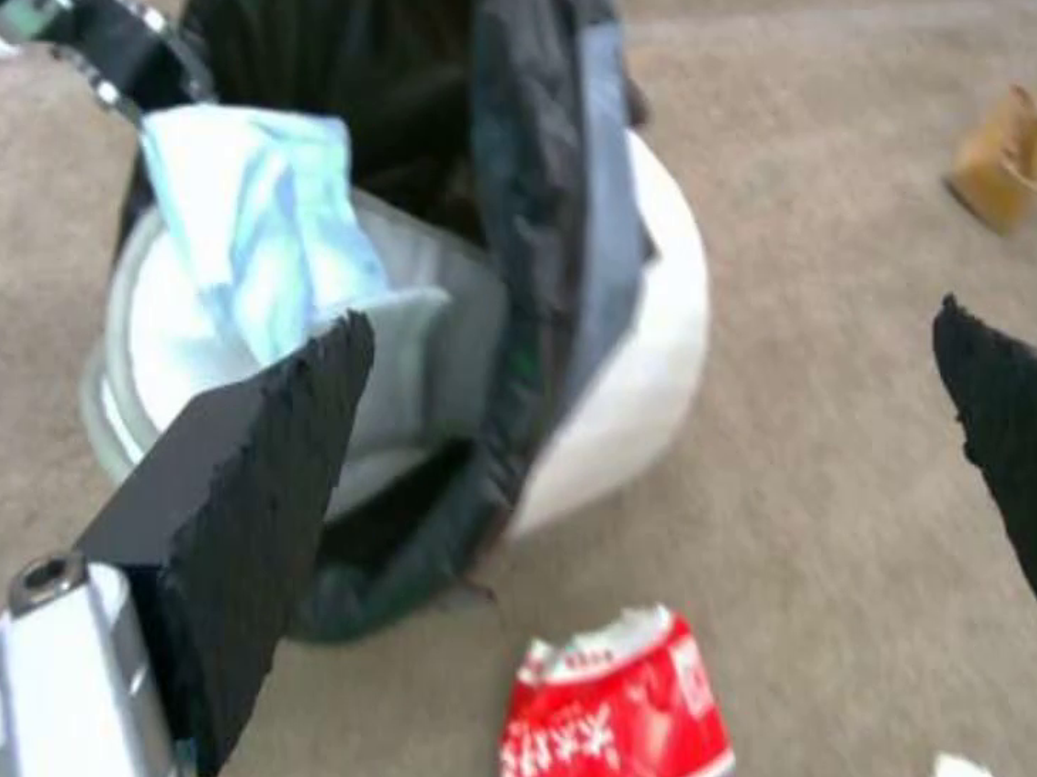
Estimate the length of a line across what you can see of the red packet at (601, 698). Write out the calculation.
True size ~ 14.4 cm
Endpoints: (512, 698), (713, 698)
Size in pixels = 713 - 512 = 201 px
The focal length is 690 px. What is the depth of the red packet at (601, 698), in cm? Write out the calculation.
Distance = focal length * true size / size in pixels = 690 * 14.4 / 201 = 49.4 cm
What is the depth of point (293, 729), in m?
0.447
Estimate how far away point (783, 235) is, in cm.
79.0
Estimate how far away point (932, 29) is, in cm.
111.0
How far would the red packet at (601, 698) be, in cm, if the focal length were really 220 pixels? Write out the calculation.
Distance = focal length * true size / size in pixels = 220 * 14.4 / 201 = 15.8 cm
